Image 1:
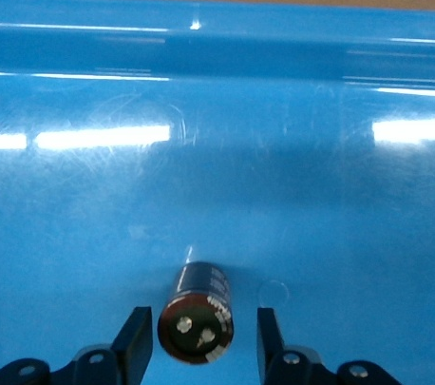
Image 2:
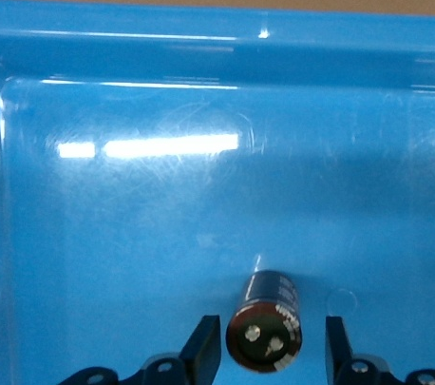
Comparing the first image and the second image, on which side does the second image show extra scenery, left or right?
left
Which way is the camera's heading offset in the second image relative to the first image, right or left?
left
